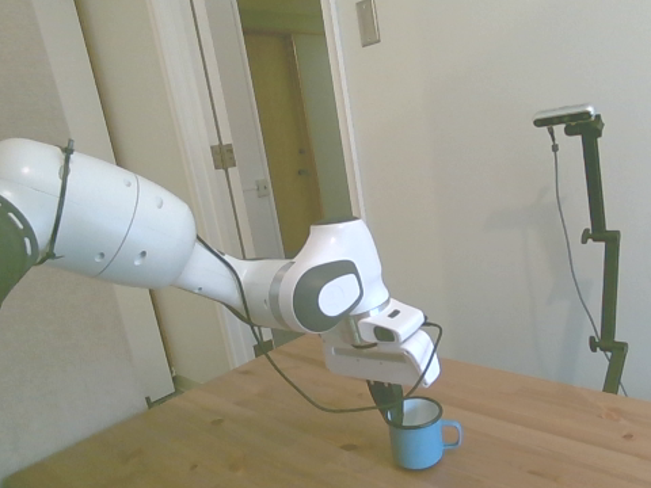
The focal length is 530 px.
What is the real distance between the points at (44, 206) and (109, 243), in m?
0.057
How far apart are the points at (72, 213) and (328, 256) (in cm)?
30.4
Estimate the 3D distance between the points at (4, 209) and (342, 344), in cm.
49.5
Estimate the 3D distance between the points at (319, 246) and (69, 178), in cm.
30.4
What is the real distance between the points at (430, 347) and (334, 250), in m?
0.194
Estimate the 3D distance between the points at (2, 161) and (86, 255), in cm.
9.4
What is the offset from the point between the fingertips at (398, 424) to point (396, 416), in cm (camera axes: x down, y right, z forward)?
-1.9, -0.2, -2.2
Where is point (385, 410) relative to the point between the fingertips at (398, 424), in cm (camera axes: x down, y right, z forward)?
-2.8, -1.9, -1.7
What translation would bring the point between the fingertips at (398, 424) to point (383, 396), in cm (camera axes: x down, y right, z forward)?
-5.1, -2.3, -2.6
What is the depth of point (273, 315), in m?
0.681
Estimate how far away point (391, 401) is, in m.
0.811
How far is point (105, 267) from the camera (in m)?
0.487
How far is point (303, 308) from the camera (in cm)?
64.5
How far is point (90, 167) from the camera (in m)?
0.462
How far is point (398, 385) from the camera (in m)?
0.809
